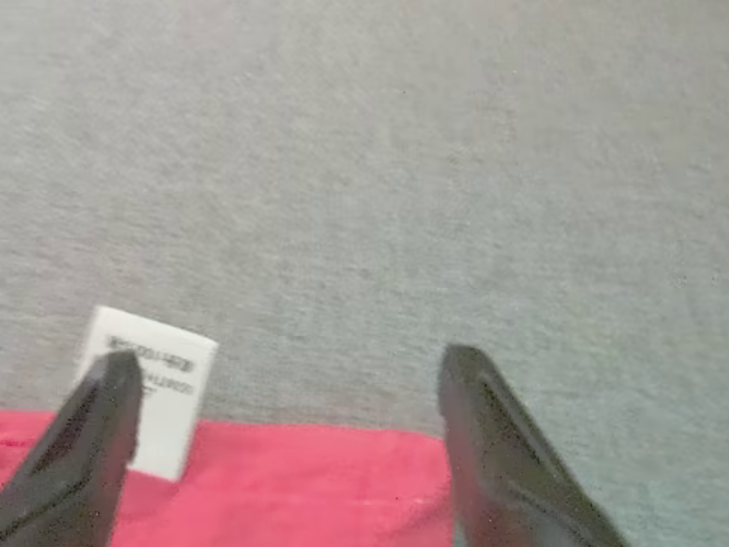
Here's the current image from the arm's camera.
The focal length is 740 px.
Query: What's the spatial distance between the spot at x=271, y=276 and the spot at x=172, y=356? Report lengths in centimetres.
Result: 3.9 centimetres
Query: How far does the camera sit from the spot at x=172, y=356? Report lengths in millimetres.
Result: 161 millimetres
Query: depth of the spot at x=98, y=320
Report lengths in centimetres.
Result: 16.8 centimetres
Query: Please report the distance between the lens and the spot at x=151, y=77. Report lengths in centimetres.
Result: 24.3 centimetres
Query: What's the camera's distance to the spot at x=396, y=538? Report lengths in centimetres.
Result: 14.6 centimetres
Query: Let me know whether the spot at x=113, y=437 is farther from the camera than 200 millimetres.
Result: nope
